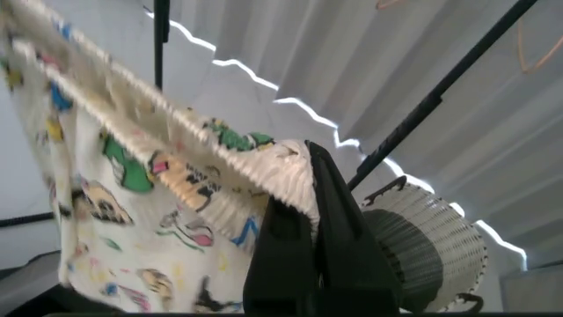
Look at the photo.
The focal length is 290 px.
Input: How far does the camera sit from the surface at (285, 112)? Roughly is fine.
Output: 1.5 metres
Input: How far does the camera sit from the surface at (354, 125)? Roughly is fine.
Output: 1.4 metres
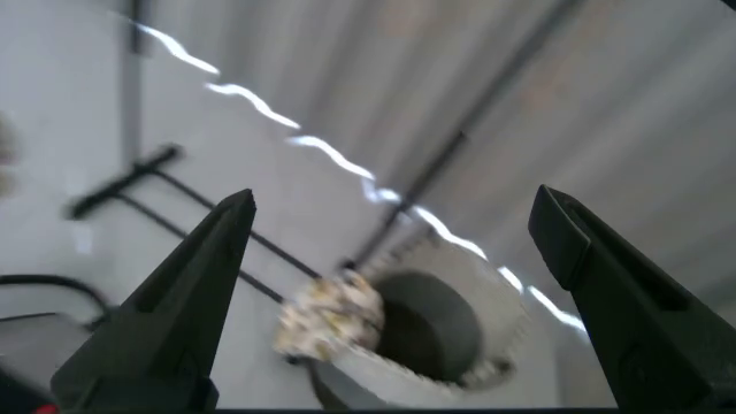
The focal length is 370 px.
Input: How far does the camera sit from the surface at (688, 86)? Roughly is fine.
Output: 1.0 metres
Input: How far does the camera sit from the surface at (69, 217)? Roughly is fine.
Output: 1.0 metres
